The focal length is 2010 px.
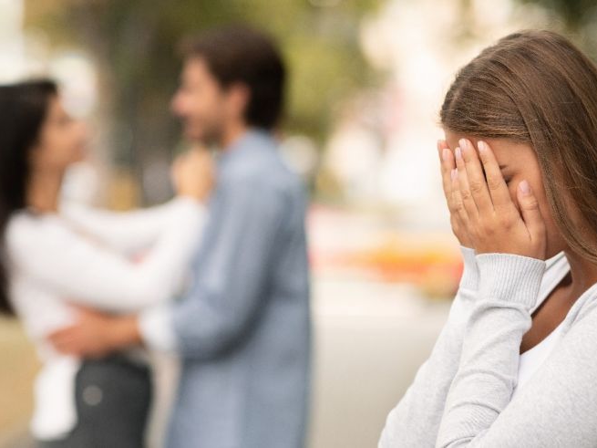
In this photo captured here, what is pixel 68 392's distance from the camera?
6.17m

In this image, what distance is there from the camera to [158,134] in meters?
48.6

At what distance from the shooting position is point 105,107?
1449 inches

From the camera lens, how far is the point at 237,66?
7122 mm

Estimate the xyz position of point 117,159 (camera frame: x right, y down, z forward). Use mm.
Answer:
(-3634, -1297, 40307)

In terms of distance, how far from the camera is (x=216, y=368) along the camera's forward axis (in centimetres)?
649

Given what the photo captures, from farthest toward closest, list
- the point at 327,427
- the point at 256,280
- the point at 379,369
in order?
the point at 379,369, the point at 327,427, the point at 256,280

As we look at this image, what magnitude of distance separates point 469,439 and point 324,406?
13658mm

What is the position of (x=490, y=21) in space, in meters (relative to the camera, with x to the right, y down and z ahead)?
(3.11, -3.27, 32.44)

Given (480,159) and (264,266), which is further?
(264,266)

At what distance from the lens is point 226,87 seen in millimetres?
7119

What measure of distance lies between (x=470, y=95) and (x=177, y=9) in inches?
1366

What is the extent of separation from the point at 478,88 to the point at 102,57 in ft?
109

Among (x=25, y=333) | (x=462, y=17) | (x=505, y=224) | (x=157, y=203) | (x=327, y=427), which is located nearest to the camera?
(x=505, y=224)

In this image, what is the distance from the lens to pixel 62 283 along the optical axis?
6.42 metres

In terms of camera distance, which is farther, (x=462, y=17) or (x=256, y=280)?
(x=462, y=17)

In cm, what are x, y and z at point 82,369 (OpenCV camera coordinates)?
(-67, 45, 625)

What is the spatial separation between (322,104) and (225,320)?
6672 cm

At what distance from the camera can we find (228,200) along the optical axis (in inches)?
259

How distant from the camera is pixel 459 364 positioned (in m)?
3.56

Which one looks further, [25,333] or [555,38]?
[25,333]

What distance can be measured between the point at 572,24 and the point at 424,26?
22834 mm

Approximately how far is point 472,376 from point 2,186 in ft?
11.4
